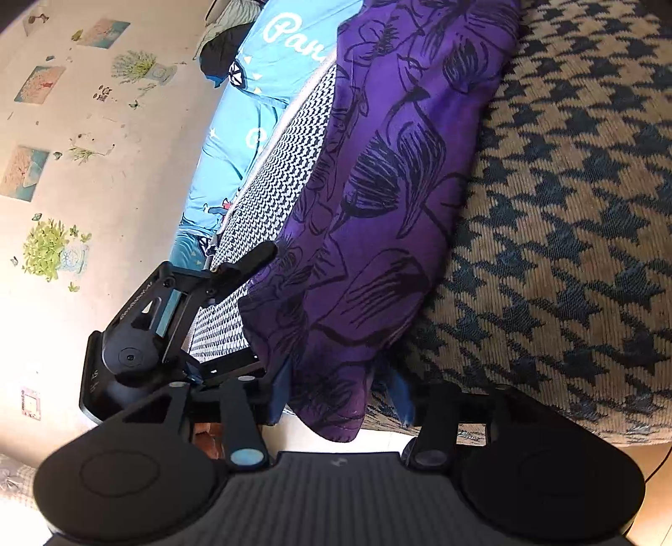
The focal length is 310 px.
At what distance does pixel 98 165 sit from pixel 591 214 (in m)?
1.93

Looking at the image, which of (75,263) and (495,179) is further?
(75,263)

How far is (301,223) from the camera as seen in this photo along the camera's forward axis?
30.2cm

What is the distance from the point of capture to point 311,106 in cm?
46.4

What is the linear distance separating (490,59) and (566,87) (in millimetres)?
45

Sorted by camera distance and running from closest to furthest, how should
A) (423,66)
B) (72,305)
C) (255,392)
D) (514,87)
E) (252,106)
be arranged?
(255,392)
(514,87)
(423,66)
(252,106)
(72,305)

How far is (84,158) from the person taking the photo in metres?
1.18

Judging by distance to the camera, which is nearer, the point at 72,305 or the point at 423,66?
the point at 423,66

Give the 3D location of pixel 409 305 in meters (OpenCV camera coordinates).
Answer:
(0.031, 0.006, 0.134)

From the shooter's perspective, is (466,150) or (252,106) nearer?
(466,150)

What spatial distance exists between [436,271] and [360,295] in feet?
0.12

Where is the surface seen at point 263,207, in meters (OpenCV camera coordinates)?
(-0.140, -0.160, 0.565)

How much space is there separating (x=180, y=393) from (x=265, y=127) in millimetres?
703

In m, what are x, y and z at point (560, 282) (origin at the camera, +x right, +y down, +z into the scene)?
(0.079, -0.004, 0.091)

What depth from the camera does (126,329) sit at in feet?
0.54

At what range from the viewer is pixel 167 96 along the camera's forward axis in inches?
54.95

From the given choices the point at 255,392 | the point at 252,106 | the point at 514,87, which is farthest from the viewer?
the point at 252,106

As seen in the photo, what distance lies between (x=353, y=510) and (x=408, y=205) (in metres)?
0.13

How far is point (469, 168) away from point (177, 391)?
153 mm

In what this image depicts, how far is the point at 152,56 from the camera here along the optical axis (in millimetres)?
1309

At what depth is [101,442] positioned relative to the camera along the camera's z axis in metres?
0.05

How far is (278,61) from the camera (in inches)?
18.83

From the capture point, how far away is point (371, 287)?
137 millimetres
